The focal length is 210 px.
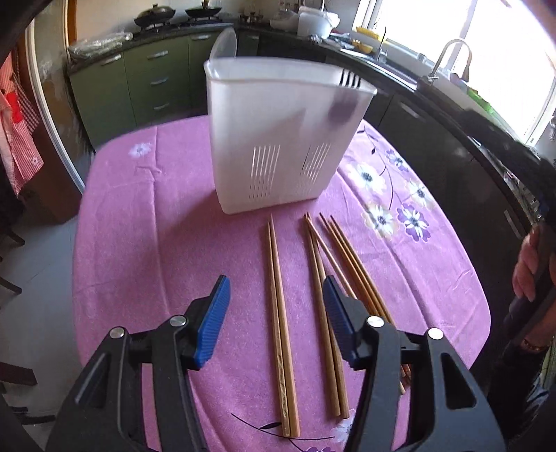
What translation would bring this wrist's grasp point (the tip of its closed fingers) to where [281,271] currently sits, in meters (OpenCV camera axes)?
(0.006, 0.010, 0.086)

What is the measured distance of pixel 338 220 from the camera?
26.4 centimetres

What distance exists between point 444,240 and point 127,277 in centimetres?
46.0

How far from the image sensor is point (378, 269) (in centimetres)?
23.5

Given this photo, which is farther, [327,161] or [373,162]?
[373,162]

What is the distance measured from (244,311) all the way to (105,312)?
0.494 ft

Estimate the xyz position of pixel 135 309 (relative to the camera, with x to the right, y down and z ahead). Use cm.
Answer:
(-13.9, 8.1, 16.7)

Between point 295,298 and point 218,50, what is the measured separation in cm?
169.6

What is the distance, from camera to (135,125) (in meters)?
1.258

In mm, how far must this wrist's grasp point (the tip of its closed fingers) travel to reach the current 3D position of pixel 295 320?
84

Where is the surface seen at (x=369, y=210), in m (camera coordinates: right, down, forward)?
(0.133, -0.025, 0.283)

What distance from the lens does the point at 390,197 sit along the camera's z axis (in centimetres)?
30.8

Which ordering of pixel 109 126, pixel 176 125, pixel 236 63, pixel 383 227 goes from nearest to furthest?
pixel 236 63
pixel 383 227
pixel 176 125
pixel 109 126

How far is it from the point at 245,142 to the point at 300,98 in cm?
5.5

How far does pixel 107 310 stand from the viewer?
158 millimetres

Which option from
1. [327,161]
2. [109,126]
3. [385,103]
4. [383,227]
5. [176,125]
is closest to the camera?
[327,161]

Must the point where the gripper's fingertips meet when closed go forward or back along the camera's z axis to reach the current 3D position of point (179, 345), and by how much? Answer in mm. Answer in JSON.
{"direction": "back", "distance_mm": 66}

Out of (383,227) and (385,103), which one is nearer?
(383,227)

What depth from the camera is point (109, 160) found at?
0.262 metres

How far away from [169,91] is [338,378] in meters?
1.794

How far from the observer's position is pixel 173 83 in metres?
1.187

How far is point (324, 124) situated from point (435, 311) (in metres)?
0.272

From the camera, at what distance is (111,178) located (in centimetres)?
24.4

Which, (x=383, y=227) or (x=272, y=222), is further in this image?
(x=383, y=227)

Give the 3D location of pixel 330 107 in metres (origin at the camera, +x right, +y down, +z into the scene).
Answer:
(0.044, -0.098, 0.150)

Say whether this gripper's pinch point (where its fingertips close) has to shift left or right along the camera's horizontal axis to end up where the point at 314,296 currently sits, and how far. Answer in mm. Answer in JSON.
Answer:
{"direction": "right", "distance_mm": 40}

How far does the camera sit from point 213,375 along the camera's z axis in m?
0.152
